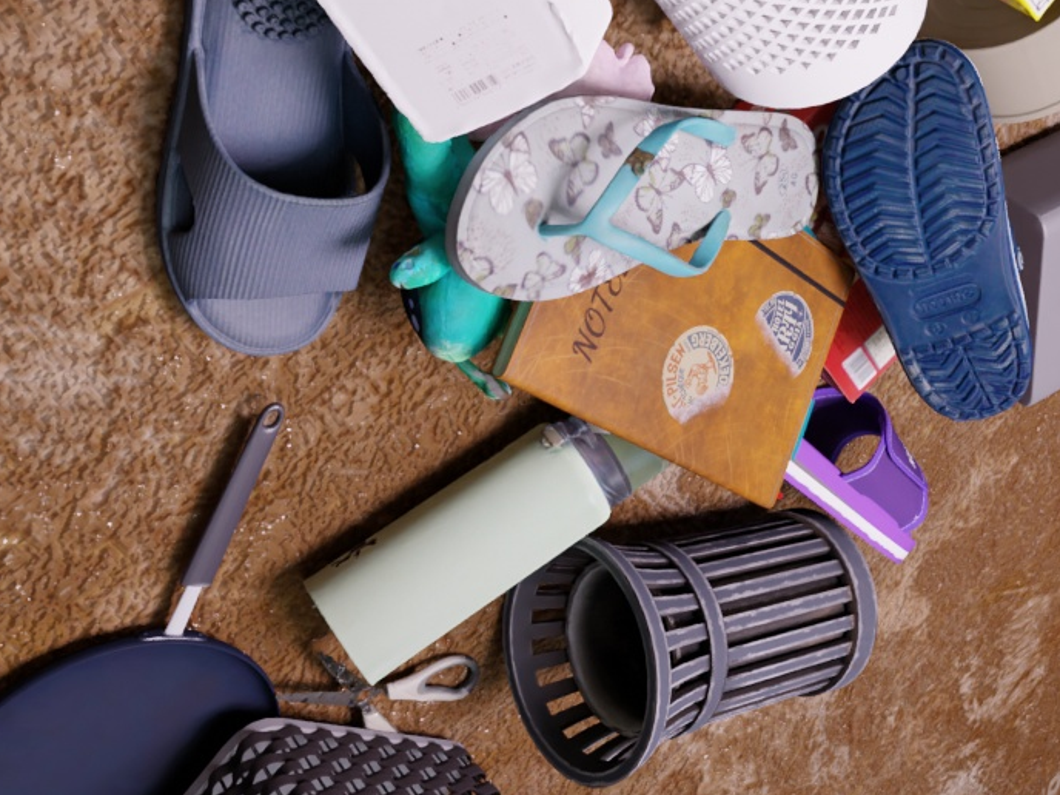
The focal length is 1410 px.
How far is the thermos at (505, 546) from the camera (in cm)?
88.1
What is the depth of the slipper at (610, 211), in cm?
73.7
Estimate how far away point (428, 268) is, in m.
0.688
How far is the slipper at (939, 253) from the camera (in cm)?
88.5
